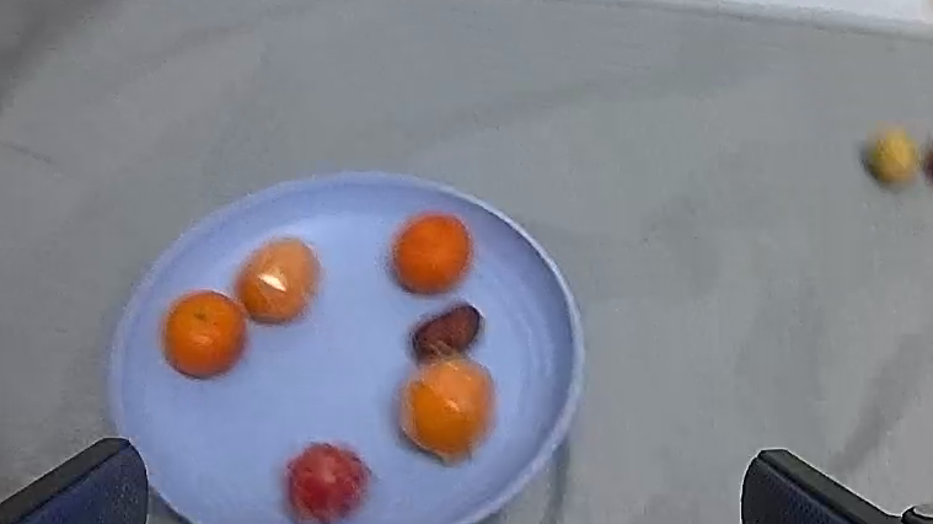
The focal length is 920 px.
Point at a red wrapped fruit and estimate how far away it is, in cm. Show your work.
Pixel: (325, 481)
Edges: (285, 484), (368, 484)
Apparent size = 368 - 285 = 83 px
Actual size ~ 3.1 cm
Depth = focal length * actual size / apparent size = 920 * 3.1 / 83 = 34.4 cm
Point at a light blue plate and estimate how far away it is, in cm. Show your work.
Pixel: (208, 495)
Edges: (110, 403), (581, 336)
Apparent size = sqrt((581 - 110)**2 + (403 - 336)**2) = 476 px
Actual size ~ 20.0 cm
Depth = focal length * actual size / apparent size = 920 * 20.0 / 476 = 38.7 cm
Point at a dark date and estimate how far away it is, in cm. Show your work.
Pixel: (448, 329)
Edges: (410, 339), (482, 324)
Apparent size = sqrt((482 - 410)**2 + (339 - 324)**2) = 74 px
Actual size ~ 3.2 cm
Depth = focal length * actual size / apparent size = 920 * 3.2 / 74 = 39.8 cm
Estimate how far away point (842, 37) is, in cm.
54.3
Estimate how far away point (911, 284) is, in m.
0.411
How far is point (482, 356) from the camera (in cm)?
39.5
